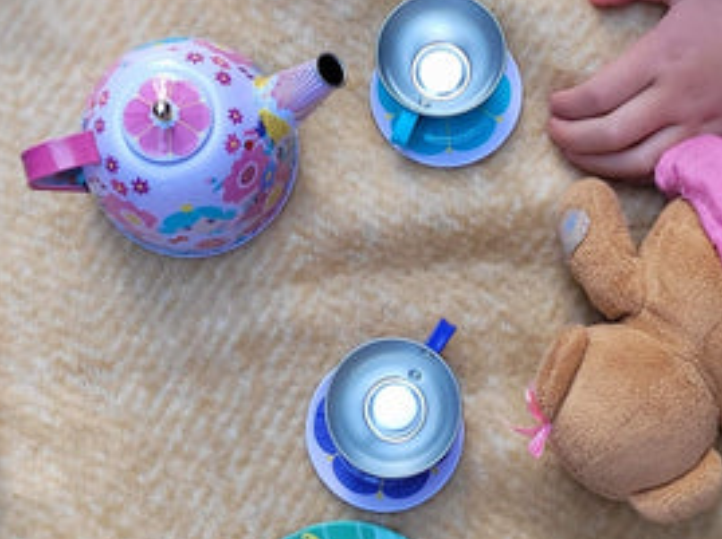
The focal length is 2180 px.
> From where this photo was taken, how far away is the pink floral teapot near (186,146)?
34 inches
